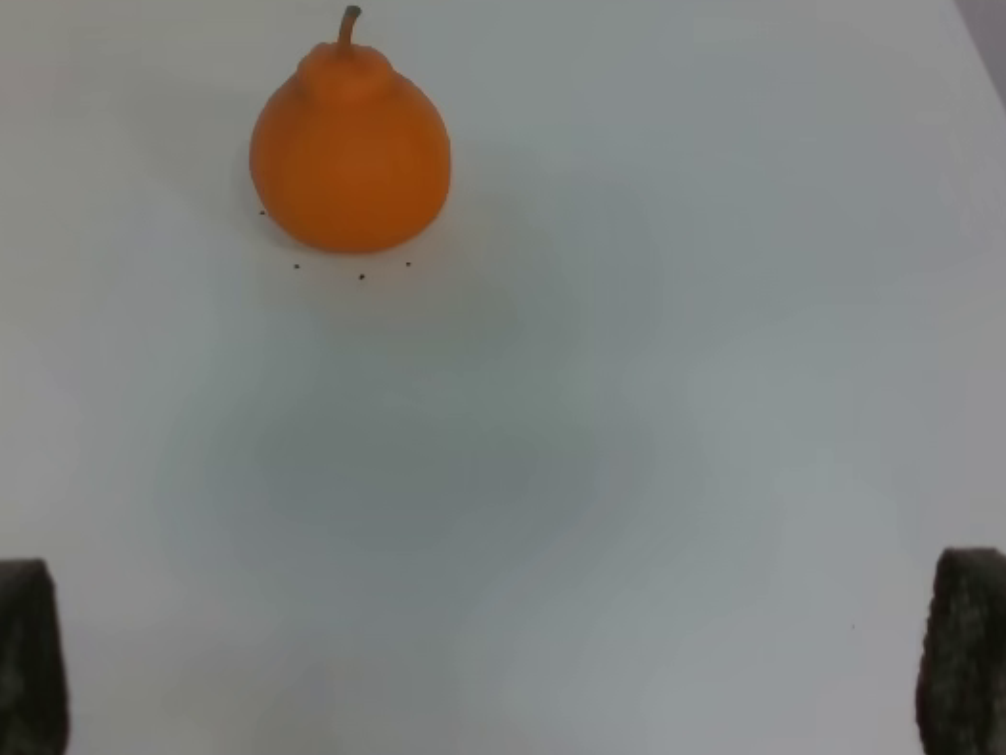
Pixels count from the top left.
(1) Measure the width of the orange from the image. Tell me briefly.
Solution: Maybe 81mm.
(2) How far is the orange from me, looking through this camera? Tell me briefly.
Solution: Around 444mm.
